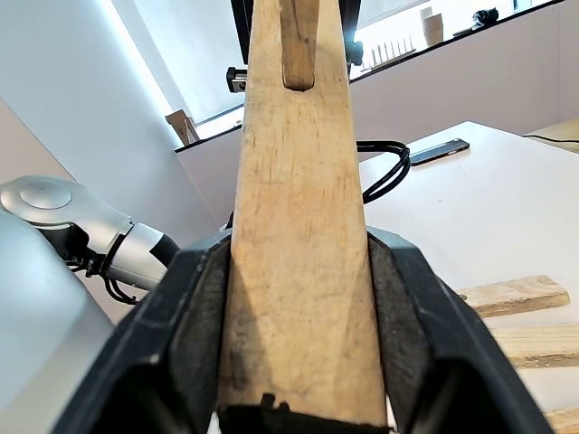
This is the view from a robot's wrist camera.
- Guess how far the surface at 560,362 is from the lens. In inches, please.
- about 9.8 in
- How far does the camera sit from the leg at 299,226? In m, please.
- about 0.087 m
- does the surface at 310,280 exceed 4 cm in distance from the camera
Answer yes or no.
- yes
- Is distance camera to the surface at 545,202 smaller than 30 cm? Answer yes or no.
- no
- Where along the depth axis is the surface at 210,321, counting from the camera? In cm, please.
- about 6.7 cm
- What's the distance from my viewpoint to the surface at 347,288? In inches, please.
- about 3.1 in
